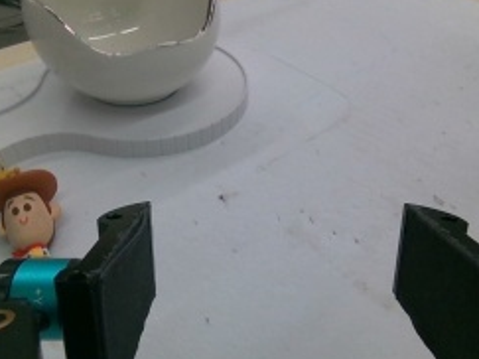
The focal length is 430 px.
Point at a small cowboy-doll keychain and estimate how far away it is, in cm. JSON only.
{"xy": [28, 212], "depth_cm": 23.1}
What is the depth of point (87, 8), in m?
0.33
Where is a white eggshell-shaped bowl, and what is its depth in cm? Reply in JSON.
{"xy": [123, 36], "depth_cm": 34.3}
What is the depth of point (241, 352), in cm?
20.7
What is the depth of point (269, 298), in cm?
22.9
